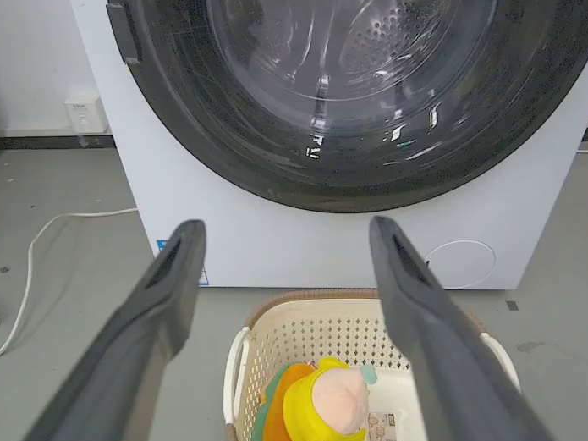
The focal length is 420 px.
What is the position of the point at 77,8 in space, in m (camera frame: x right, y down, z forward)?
(-0.241, -0.235, 0.443)

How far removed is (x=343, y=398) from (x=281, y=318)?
14.0 centimetres

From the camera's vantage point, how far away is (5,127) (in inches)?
46.88

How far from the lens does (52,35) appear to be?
3.317 feet

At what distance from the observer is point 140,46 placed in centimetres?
43.9

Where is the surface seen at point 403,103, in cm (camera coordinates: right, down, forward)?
(13.6, -14.6, 50.7)

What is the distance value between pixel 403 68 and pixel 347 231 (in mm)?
247

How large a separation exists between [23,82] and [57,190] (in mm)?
326

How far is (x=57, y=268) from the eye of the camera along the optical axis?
2.760 feet

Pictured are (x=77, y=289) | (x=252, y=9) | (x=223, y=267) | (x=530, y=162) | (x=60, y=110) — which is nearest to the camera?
(x=252, y=9)

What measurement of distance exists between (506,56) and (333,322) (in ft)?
1.27

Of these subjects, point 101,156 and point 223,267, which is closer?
point 223,267

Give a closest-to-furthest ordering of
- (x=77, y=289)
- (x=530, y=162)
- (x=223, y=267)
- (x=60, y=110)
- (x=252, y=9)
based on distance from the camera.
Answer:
(x=252, y=9) < (x=530, y=162) < (x=223, y=267) < (x=77, y=289) < (x=60, y=110)

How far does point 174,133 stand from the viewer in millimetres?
500

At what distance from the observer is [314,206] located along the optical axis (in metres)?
0.55

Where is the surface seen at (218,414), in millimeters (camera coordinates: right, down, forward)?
(-108, 276, 592)

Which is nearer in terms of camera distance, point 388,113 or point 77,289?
point 388,113

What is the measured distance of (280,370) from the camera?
57.2cm

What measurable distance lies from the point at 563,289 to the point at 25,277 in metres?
1.03

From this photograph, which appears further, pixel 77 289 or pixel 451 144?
pixel 77 289

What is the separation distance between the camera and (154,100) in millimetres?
475

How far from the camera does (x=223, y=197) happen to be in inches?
23.56

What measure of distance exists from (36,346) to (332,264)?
521 mm
